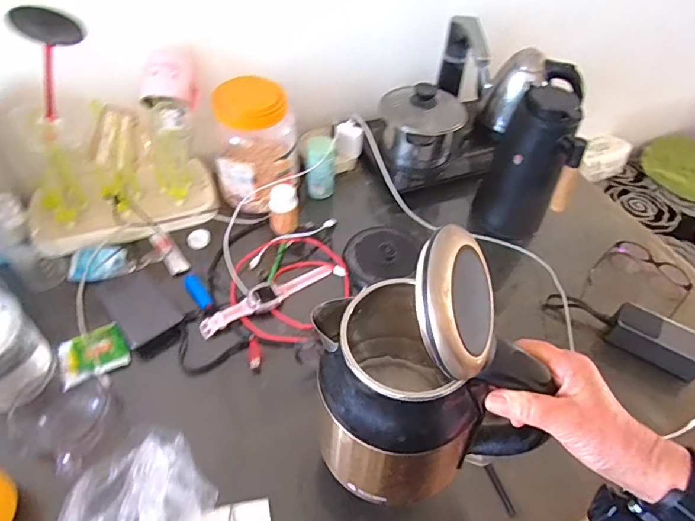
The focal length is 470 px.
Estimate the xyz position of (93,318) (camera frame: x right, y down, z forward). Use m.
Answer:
(-0.395, 0.090, 0.734)

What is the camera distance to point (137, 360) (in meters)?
0.685

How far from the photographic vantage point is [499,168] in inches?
32.33

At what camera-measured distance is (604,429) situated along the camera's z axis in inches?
13.11

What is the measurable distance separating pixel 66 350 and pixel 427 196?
761 mm

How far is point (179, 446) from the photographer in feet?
1.813

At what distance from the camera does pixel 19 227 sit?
685 millimetres

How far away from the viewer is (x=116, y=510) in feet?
1.554

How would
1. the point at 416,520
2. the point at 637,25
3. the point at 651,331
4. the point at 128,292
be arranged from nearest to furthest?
the point at 416,520 < the point at 651,331 < the point at 128,292 < the point at 637,25

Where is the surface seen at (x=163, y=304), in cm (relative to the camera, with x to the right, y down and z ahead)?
(-29.1, 6.9, 74.6)

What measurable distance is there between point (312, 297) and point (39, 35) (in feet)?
1.671

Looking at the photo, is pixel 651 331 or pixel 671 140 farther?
pixel 671 140

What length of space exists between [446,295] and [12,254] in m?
0.689

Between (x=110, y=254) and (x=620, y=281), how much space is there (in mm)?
879

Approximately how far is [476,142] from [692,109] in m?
1.220

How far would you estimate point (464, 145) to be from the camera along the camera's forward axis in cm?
114.1

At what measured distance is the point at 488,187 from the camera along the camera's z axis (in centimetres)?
86.1

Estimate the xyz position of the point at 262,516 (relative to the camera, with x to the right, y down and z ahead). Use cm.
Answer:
(-9.7, 29.3, 54.0)

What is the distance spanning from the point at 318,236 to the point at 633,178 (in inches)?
44.91

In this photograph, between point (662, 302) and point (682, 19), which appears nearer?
point (662, 302)

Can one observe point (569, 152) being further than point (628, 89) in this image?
No

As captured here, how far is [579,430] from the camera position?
33.6 centimetres

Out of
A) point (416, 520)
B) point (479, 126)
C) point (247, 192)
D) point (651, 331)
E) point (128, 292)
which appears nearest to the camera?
point (416, 520)
